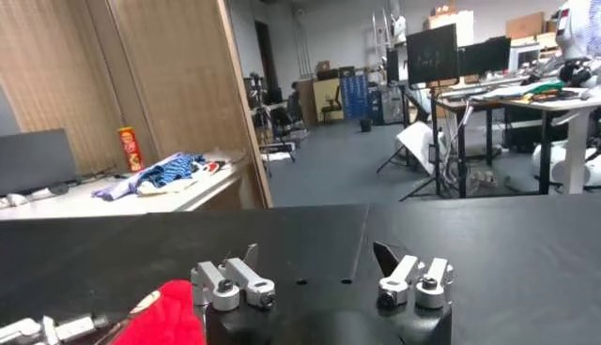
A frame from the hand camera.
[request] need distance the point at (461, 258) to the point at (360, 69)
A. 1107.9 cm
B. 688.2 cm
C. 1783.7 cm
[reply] B
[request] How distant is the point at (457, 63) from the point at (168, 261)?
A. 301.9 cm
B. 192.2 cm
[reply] B
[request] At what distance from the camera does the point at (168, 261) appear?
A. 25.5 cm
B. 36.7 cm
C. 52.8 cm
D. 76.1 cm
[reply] C
